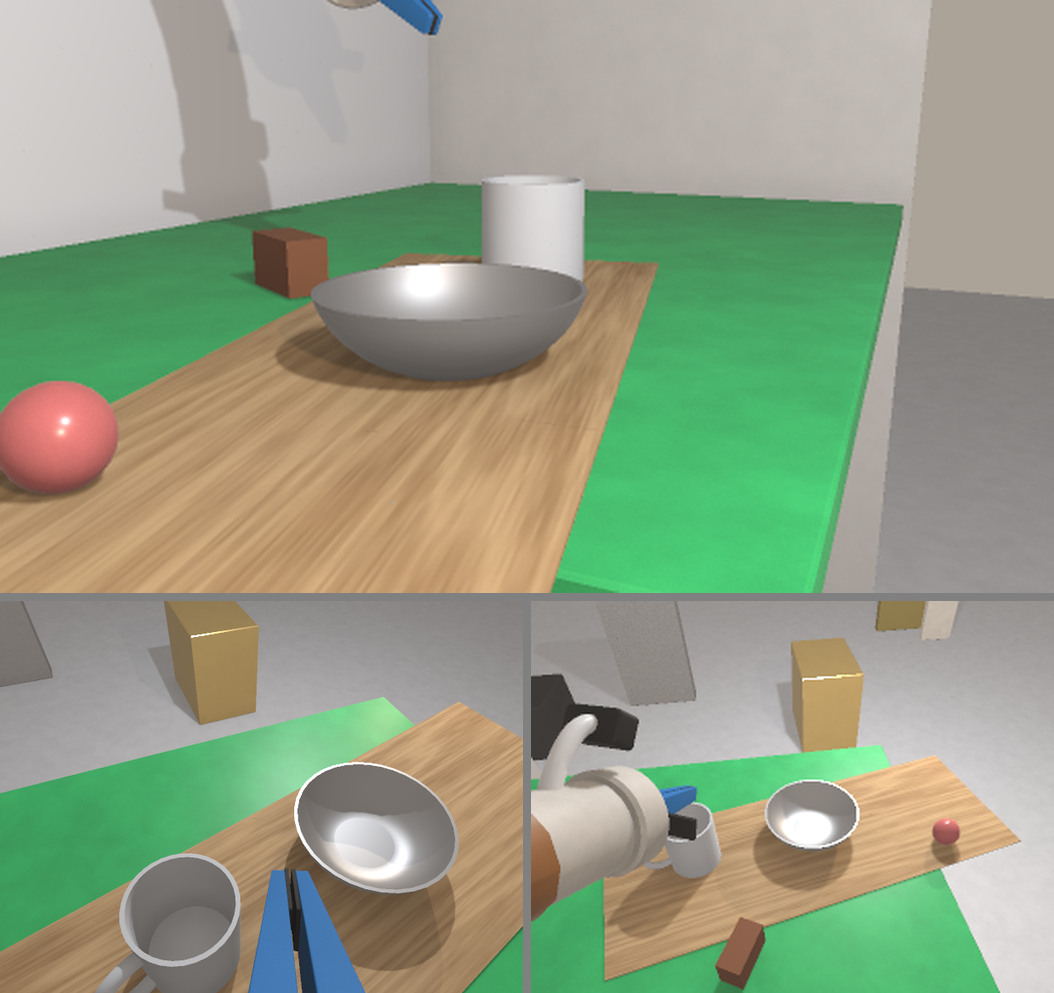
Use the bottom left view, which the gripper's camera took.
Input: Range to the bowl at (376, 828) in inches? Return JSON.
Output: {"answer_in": 14.6}
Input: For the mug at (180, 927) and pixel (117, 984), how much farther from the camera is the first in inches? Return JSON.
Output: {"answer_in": 3.5}
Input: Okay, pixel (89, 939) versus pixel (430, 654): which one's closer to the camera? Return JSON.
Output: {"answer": "pixel (89, 939)"}
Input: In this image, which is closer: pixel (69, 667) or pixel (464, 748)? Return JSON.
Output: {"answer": "pixel (464, 748)"}
